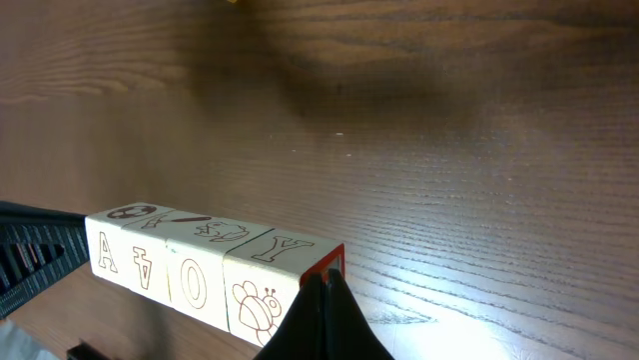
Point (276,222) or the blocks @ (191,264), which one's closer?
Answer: blocks @ (191,264)
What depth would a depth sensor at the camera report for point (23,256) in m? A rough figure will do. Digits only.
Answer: 0.14
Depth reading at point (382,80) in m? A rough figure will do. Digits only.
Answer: 0.22
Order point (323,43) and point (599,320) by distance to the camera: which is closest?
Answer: point (599,320)
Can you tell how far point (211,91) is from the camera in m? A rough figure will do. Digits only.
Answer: 0.31
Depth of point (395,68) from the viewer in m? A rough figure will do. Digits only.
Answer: 0.22
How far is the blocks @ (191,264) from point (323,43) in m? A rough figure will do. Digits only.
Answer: 0.20
